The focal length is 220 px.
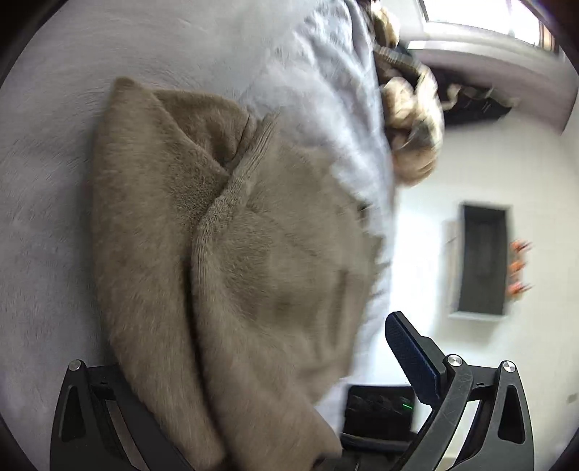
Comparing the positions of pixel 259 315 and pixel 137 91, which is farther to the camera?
pixel 259 315

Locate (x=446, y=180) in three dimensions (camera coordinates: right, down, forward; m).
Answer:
(1.071, -0.449, 1.224)

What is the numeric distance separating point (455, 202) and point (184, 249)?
159.6cm

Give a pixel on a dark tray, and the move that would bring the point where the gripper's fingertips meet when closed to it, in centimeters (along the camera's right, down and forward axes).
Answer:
(481, 261), offset (120.6, 6.3, 89.7)

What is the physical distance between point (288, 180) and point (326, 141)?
0.081m

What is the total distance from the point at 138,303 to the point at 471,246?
157.4 cm

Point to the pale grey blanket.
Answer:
(54, 188)

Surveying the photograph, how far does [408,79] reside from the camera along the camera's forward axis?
45.0 centimetres

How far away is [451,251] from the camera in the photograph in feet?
3.741

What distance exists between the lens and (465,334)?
1.000 metres

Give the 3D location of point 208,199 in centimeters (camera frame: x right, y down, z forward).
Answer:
(-4.2, -2.4, 10.7)

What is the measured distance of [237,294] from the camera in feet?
0.417

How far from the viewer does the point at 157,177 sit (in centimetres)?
8.0

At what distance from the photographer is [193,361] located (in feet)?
0.304

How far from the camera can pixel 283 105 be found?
15.0cm

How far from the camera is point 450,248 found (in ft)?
3.768

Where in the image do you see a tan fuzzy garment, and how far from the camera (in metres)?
(232, 261), 0.123 metres

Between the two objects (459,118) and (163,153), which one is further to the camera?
(459,118)

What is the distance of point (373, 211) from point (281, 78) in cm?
27.7

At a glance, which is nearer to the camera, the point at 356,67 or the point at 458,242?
the point at 356,67
